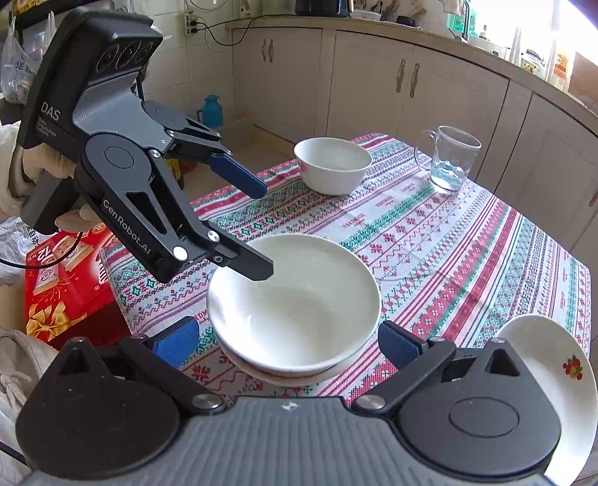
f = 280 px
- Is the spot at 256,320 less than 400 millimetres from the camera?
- Yep.
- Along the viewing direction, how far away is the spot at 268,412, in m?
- Measured from the camera, the spot at 268,412 is 0.054 metres away.
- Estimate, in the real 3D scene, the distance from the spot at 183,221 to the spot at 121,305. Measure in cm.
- As the crow flies, the spot at 183,221 to the spot at 121,305 is 18.2 centimetres.
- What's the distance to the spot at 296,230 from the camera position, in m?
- Seen from the camera, the spot at 296,230 lies at a depth of 0.333 metres.
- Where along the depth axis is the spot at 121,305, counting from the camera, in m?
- The distance from the camera to the spot at 121,305 is 0.251 metres.
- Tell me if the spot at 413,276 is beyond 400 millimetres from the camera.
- Nope.
